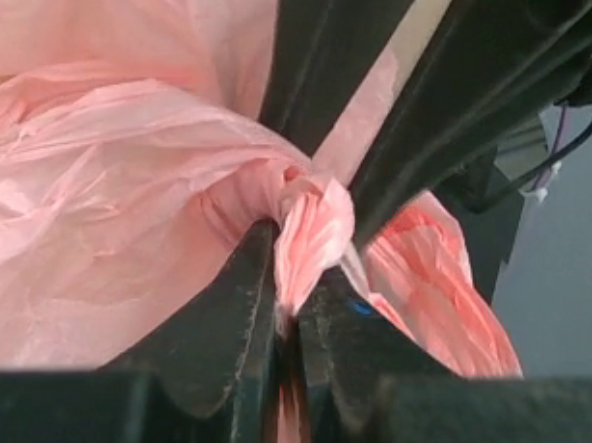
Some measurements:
(1) Between the spot at pixel (554, 305) and the twisted pink handle at pixel (307, 218), which is further from where the shot was taken?
Solution: the spot at pixel (554, 305)
(2) Do you think the spot at pixel (282, 170) or the spot at pixel (361, 326) is closer to the camera?
Solution: the spot at pixel (361, 326)
(3) Find out if the spot at pixel (83, 282) is farther than 10 centimetres from the camera
Solution: yep
(4) Check: the spot at pixel (529, 85) nearer than 9 centimetres to camera?
Solution: nope
(5) depth of the spot at pixel (454, 251)
In cm, please.
Solution: 23.9 centimetres
(6) Would you say the spot at pixel (226, 41) sits under 50 centimetres away from the camera?
Solution: yep
